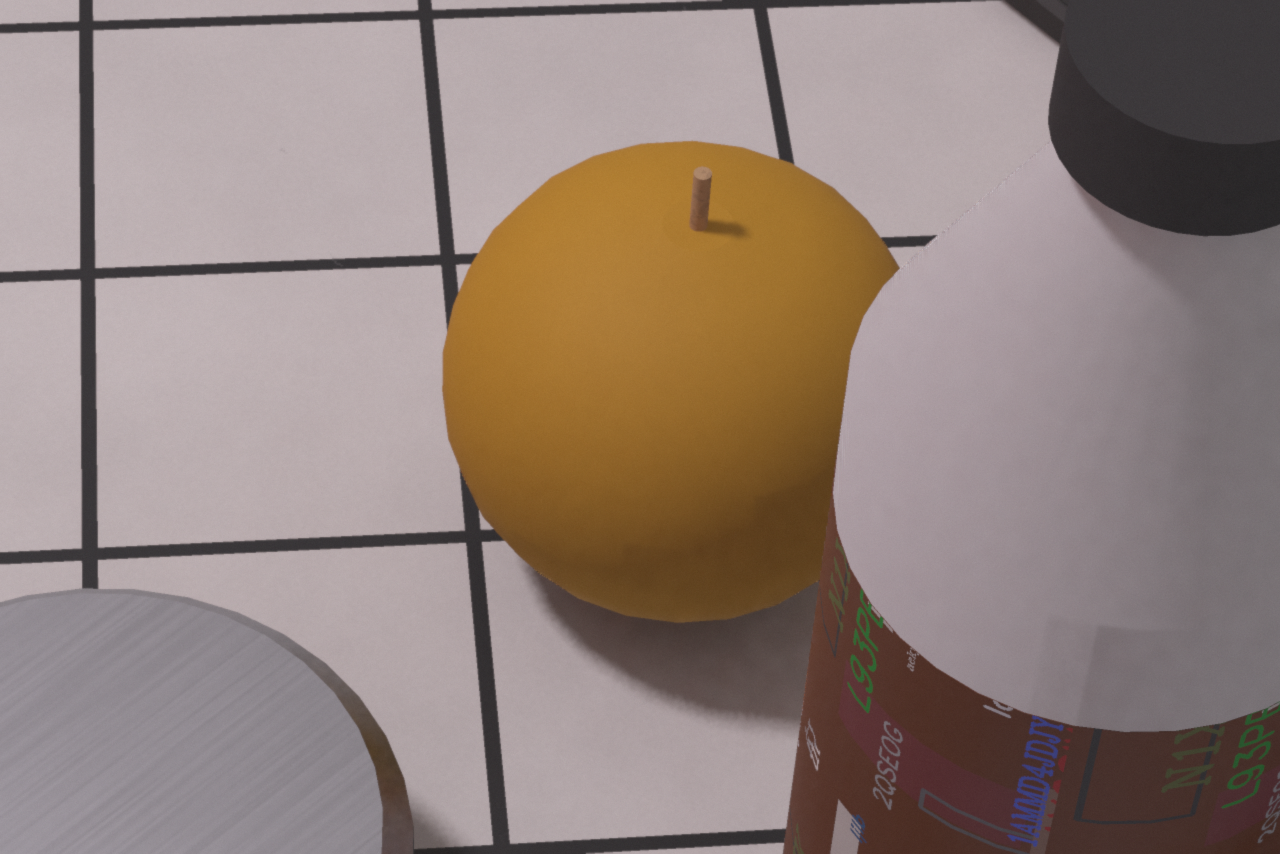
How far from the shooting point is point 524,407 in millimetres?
522

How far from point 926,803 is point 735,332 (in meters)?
0.099

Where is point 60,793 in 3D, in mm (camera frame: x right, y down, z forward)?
(-75, 47, 493)

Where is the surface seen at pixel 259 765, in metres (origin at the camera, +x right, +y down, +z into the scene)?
(-0.050, 0.044, 0.497)

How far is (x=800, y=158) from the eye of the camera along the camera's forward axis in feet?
2.049

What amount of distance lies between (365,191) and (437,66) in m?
0.031

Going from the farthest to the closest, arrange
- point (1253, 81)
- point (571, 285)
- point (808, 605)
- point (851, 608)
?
point (808, 605) > point (571, 285) > point (851, 608) > point (1253, 81)

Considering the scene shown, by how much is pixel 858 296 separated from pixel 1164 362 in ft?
0.454

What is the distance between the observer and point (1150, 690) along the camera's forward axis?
0.409 metres

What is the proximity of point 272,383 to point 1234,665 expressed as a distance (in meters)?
0.218

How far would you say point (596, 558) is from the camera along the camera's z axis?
1.732ft

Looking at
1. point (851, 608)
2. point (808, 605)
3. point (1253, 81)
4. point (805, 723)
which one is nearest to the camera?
point (1253, 81)

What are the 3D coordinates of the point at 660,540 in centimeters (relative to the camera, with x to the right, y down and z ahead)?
(0.3, 1.6, 52.2)

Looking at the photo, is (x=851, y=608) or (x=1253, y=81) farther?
(x=851, y=608)

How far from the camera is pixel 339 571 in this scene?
56.3 cm

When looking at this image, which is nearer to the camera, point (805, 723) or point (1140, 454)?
point (1140, 454)

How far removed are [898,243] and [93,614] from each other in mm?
163

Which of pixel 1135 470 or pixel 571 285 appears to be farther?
pixel 571 285

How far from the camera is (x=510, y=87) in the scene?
63.2cm

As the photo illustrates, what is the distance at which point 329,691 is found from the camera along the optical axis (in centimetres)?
50.5

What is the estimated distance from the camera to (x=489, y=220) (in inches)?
24.09

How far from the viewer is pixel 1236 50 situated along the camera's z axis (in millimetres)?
379

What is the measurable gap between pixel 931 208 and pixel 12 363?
15.0cm
